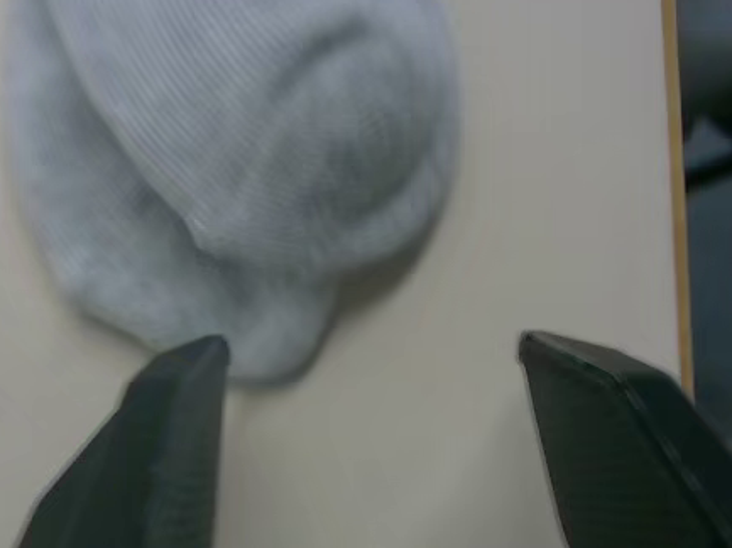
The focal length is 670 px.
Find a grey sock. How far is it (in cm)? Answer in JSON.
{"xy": [232, 85], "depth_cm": 10.0}
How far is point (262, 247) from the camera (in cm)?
11.3
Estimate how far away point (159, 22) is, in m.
0.102
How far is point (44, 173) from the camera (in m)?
0.120
